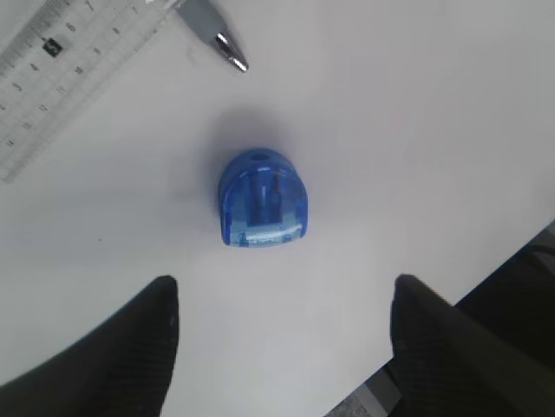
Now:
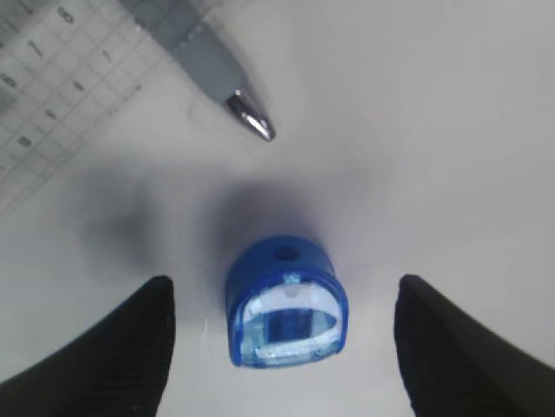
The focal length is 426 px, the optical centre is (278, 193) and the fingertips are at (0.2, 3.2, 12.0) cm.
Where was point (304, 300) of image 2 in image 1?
[274, 190]
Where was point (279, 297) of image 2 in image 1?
[255, 187]
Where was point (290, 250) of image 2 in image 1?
[263, 155]
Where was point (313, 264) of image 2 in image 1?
[280, 163]
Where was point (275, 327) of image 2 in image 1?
[254, 214]
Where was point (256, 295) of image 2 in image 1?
[237, 185]
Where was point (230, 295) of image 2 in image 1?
[220, 193]
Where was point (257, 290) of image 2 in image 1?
[238, 180]
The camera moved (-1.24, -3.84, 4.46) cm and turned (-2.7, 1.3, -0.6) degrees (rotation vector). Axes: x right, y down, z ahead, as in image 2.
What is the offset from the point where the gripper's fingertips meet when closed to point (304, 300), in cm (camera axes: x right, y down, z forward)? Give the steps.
In image 1: (274, 190)
Lens distortion: small
Without the rotation = (274, 190) rotated by (2.7, -1.3, 0.6) degrees = (264, 170)
Shift in y = 170 - 300 = -130 px
Pixels from centre = 170 - 193 = -23 px
Depth = (focal length * move down - pixels from centre * move ahead) / shift = (426 * (-3.84) - (-23) * 4.46) / (-130) = (-1635.84 - (-102.58)) / (-130) = -1533.26 / (-130) = 11.8 cm
Right of the camera = (x - centre x) * depth / focal length = (304 - 278) * 11.8 / 426 = 0.7 cm
Down from the camera = (y - centre y) * depth / focal length = (300 - 193) * 11.8 / 426 = 3.0 cm
From the fingertips = (right, down, depth) - fingertips = (0.7, 3.0, 11.8) - (0.2, 3.2, 12.0) = (0.5, -0.2, -0.2) cm
Between the fingers? yes
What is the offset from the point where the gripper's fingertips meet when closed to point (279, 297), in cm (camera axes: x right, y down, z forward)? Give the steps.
In image 1: (255, 187)
Lens distortion: small
Without the rotation = (255, 187) rotated by (2.7, -1.3, 0.6) degrees = (245, 167)
Shift in y = 167 - 297 = -130 px
Pixels from centre = 167 - 193 = -26 px
Depth = (focal length * move down - pixels from centre * move ahead) / shift = (426 * (-3.84) - (-26) * 4.46) / (-130) = (-1635.84 - (-115.96)) / (-130) = -1519.88 / (-130) = 11.7 cm
Right of the camera = (x - centre x) * depth / focal length = (279 - 278) * 11.7 / 426 = 0.0 cm
Down from the camera = (y - centre y) * depth / focal length = (297 - 193) * 11.7 / 426 = 2.9 cm
From the fingertips = (right, down, depth) - fingertips = (0.0, 2.9, 11.7) - (0.2, 3.2, 12.0) = (-0.2, -0.3, -0.3) cm
Between the fingers? yes
